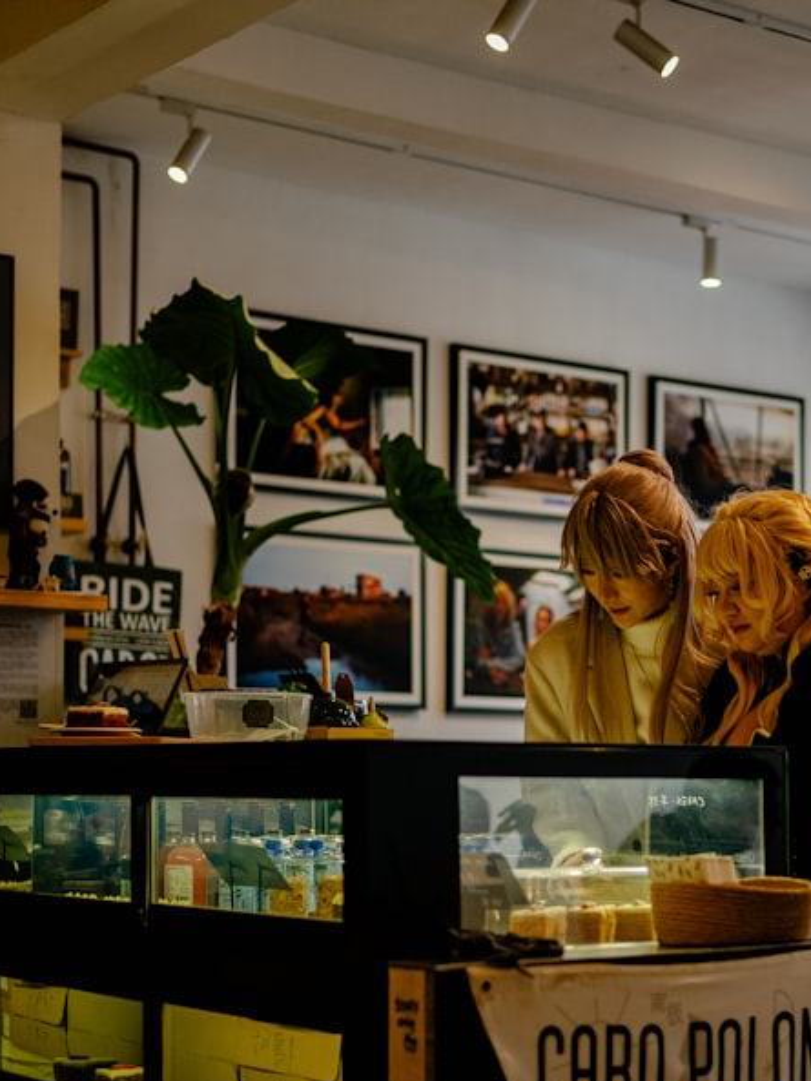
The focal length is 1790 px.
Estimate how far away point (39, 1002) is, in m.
3.572
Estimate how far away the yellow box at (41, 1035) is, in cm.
355.9
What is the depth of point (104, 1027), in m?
3.416
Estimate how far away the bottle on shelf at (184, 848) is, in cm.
306.6
